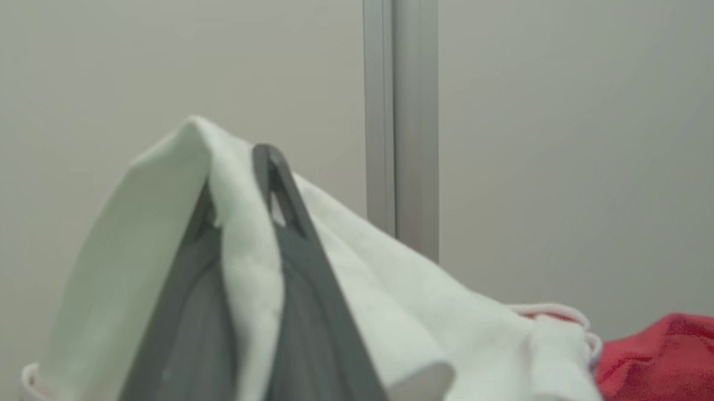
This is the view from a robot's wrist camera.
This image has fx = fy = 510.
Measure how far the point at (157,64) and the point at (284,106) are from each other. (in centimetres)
10.3
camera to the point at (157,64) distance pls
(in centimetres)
34.1
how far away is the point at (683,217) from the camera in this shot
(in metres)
0.586
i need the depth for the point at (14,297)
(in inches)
12.6
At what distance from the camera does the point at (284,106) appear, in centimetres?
38.8
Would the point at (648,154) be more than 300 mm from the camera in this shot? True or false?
true
